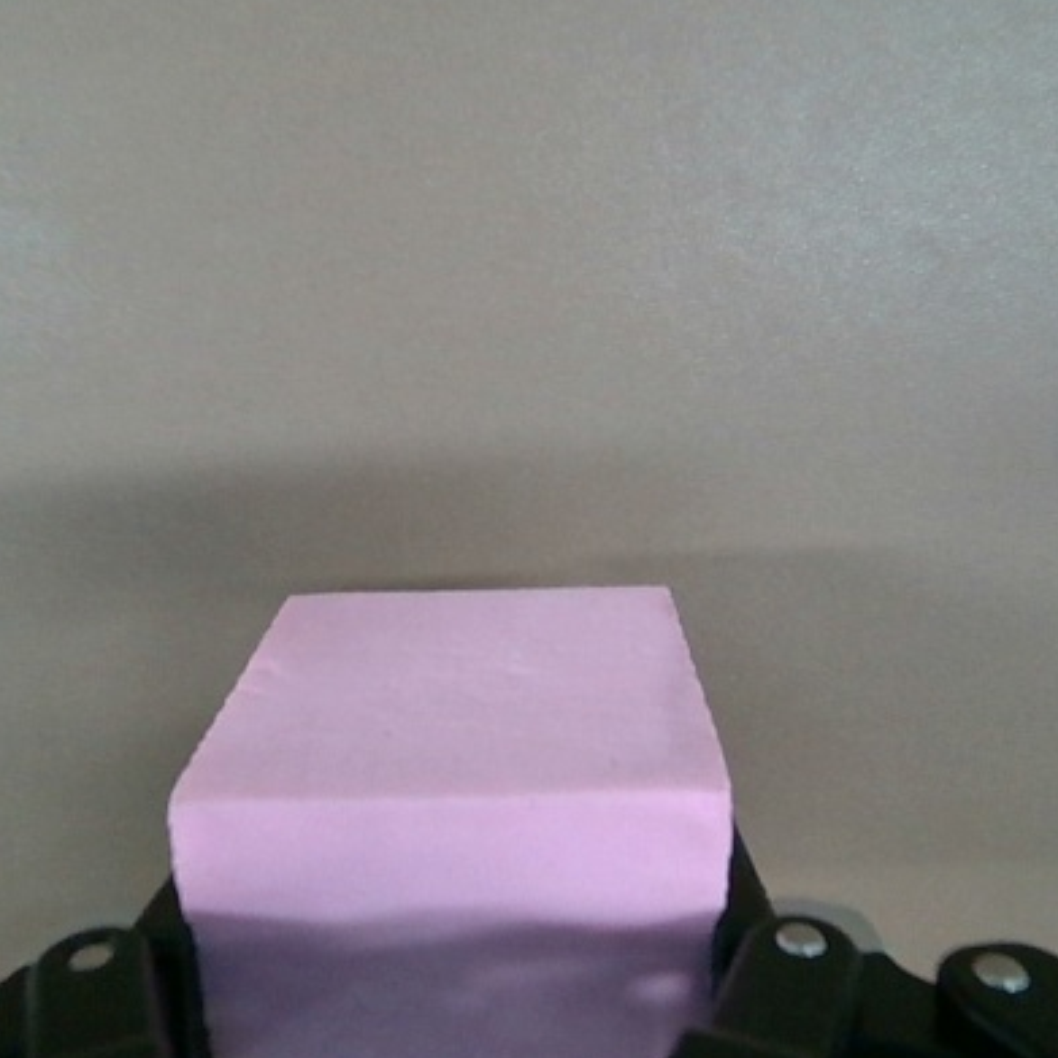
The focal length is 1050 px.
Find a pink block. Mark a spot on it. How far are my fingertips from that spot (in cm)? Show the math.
Where the fingertips would meet: at (476, 831), depth ≈ 16.4 cm
Pink block: at (450, 805), depth ≈ 11.0 cm
Forward = object depth - fingertip depth = 11.0 - 16.4 = -5.4 cm
Right of the fingertips ≈ 0.1 cm
Down from the fingertips ≈ -2.3 cm
Straight-line distance = √(forward² + right² + down²) = √((-5.4)² + 0.1² + (-2.3)²) = 5.9 cm
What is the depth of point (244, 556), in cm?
24.0
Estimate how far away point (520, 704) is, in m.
0.130
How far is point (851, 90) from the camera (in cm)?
22.3
